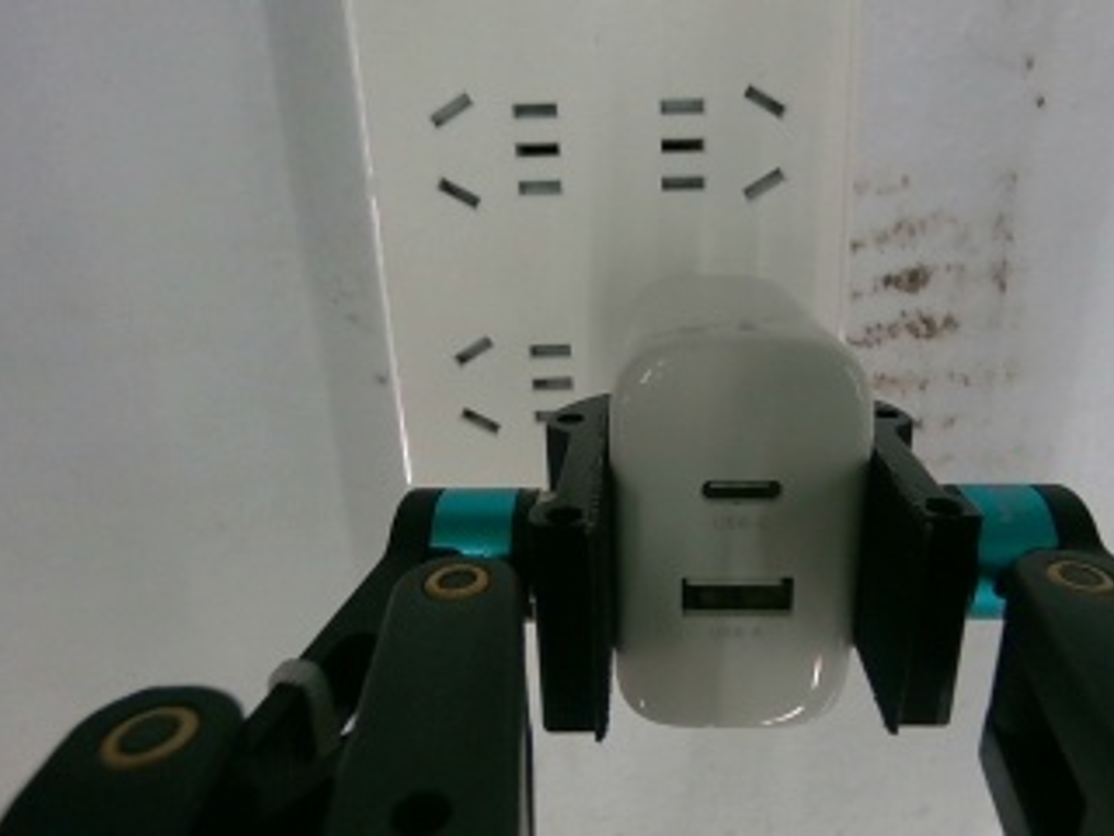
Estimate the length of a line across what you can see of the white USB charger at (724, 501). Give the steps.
Physical size ≈ 2.9 cm
Edges: (617, 501), (861, 501)
Apparent size = 861 − 617 = 244 px
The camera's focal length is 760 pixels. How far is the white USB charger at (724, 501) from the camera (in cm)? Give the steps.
Distance = focal length × physical size ÷ apparent size = 760 × 2.9 ÷ 244 = 9.0 cm
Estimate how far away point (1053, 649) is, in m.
0.063
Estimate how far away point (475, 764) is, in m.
0.051
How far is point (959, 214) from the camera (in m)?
0.165
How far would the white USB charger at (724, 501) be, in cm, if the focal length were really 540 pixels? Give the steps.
Distance = focal length × physical size ÷ apparent size = 540 × 2.9 ÷ 244 = 6.4 cm
